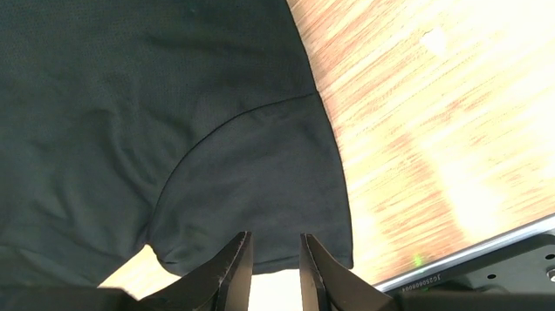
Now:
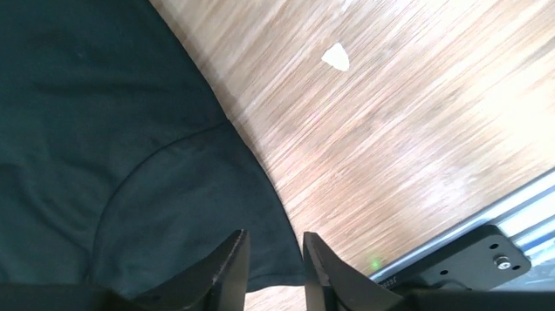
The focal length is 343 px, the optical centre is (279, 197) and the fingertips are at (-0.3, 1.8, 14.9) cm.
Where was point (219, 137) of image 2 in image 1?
[303, 107]
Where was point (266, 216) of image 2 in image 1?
[328, 194]
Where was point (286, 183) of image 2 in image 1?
[355, 163]
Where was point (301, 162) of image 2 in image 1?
[374, 143]
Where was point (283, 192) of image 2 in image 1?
[350, 172]
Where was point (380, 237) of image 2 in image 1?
[433, 231]
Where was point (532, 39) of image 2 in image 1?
out of view
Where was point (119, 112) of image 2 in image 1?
[214, 71]
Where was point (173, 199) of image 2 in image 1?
[243, 164]
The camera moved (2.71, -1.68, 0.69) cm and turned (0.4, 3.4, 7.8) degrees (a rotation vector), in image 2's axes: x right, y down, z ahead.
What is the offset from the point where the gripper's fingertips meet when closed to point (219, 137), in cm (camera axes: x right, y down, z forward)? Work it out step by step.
Same point in image 1: (303, 107)
Lens distortion: small
Without the rotation = (303, 107) rotated by (-0.4, -3.4, -7.8) degrees = (270, 109)
Parallax in x = 270 - 219 = 51 px
Pixels from centre = 270 - 279 = -9 px
Depth = (focal length · move right - pixels from centre · move ahead) / parallax = (343 · 2.71 - (-9) · 0.69) / 51 = (929.53 - (-6.21)) / 51 = 935.74 / 51 = 18.3 cm
Right of the camera = (x - centre x) · depth / focal length = (219 - 279) · 18.3 / 343 = -3.2 cm
Down from the camera = (y - centre y) · depth / focal length = (137 - 197) · 18.3 / 343 = -3.2 cm
Offset = (right, down, depth) - fingertips = (-3.2, -3.2, 18.3) - (-0.3, 1.8, 14.9) = (-2.9, -5.0, 3.4) cm
Between the fingers? no
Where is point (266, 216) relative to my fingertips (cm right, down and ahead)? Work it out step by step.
Same point in image 1: (328, 194)
Lens distortion: small
Without the rotation = (328, 194) rotated by (-0.4, -3.4, -7.8) degrees = (307, 191)
Parallax in x = 307 - 266 = 41 px
Pixels from centre = 307 - 279 = 28 px
Depth = (focal length · move right - pixels from centre · move ahead) / parallax = (343 · 2.71 - 28 · 0.69) / 41 = (929.53 - 19.32) / 41 = 910.21 / 41 = 22.2 cm
Right of the camera = (x - centre x) · depth / focal length = (266 - 279) · 22.2 / 343 = -0.8 cm
Down from the camera = (y - centre y) · depth / focal length = (216 - 197) · 22.2 / 343 = 1.2 cm
Offset = (right, down, depth) - fingertips = (-0.8, 1.2, 22.2) - (-0.3, 1.8, 14.9) = (-0.5, -0.6, 7.3) cm
Between the fingers? no
